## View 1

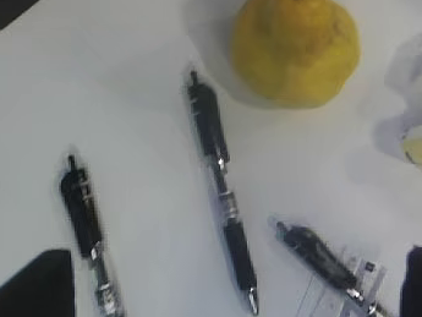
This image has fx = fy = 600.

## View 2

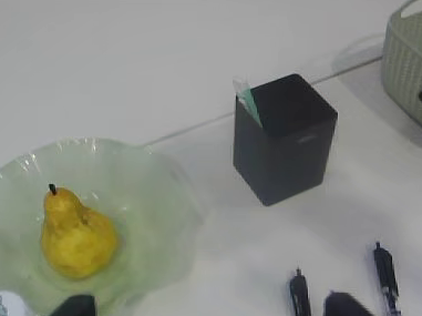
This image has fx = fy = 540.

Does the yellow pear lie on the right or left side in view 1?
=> right
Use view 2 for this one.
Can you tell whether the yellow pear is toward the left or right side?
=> left
